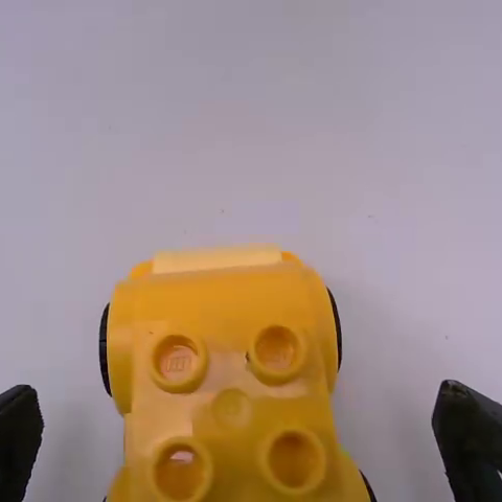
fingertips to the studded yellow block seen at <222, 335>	3.3 cm
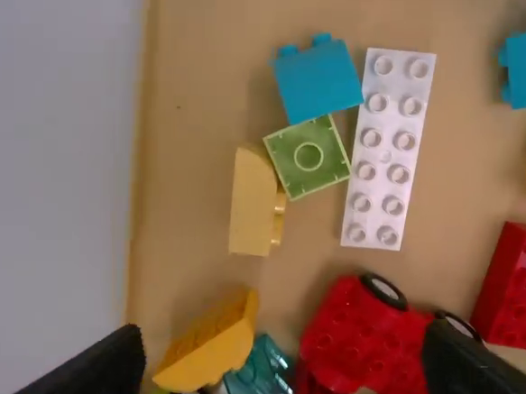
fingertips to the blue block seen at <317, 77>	10.9 cm
